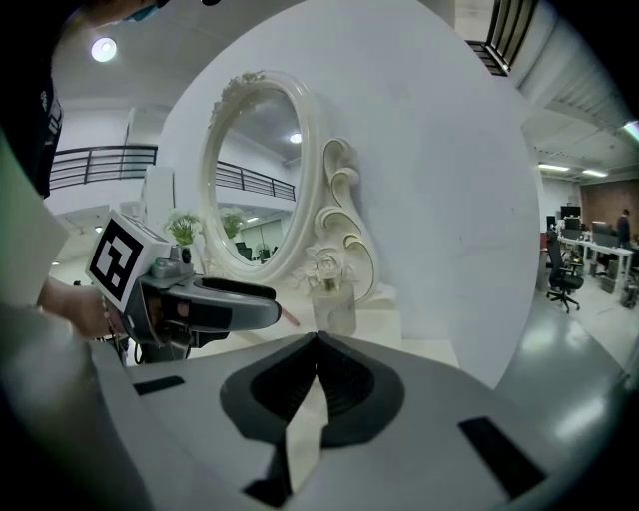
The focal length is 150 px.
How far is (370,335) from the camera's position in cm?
20.6

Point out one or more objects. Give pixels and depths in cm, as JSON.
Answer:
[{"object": "bottle", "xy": [334, 304], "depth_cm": 20.2}]

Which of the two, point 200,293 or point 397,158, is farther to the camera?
point 397,158

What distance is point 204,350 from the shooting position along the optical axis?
31.1 cm

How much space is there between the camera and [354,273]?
0.28 m

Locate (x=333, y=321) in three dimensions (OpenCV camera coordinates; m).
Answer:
(0.020, 0.091, 0.203)

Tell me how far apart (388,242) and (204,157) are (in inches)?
26.80

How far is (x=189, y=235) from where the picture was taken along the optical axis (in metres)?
0.45

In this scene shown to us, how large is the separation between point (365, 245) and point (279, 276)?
21.7 centimetres

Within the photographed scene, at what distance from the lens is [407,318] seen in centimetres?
27.9

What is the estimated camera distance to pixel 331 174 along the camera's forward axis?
0.827ft

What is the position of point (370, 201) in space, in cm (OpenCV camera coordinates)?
(10.0, -11.0, 27.7)

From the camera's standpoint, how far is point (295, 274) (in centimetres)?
34.2

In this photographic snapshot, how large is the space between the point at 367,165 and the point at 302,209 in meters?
0.16

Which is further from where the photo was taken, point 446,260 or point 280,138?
point 280,138

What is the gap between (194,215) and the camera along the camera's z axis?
448 millimetres

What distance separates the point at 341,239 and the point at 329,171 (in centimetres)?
12.7

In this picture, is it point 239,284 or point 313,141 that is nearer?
point 239,284
